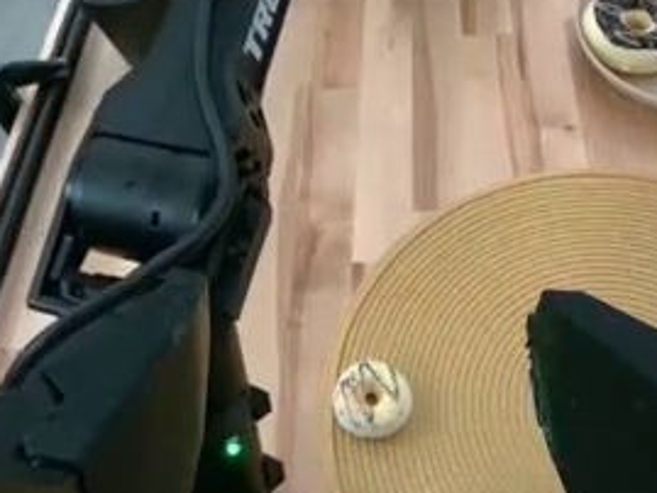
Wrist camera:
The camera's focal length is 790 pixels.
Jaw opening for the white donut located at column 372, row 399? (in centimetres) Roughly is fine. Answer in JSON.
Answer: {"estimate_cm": 5}
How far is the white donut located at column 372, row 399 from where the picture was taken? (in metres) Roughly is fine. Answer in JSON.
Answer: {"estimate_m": 0.50}
